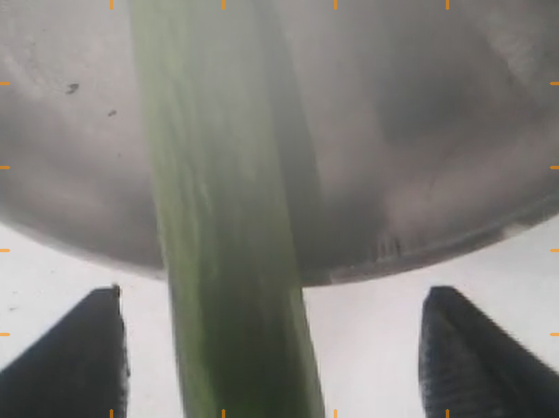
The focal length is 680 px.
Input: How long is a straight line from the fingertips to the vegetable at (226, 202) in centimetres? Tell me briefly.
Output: The vegetable at (226, 202) is 4.0 cm away.
